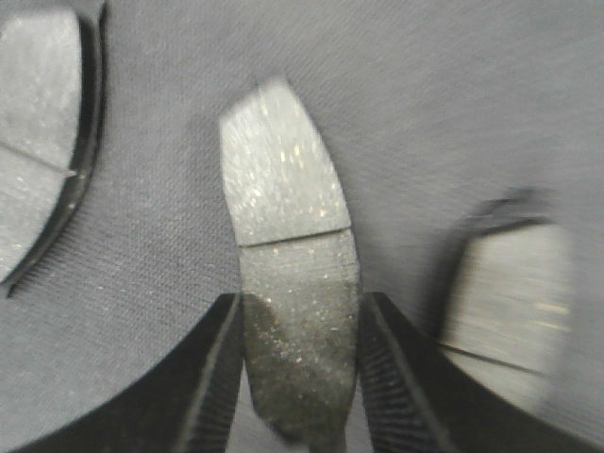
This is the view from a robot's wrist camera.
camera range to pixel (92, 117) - 6.4 inches
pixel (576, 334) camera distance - 6.8 inches
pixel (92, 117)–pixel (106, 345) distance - 3.5 inches
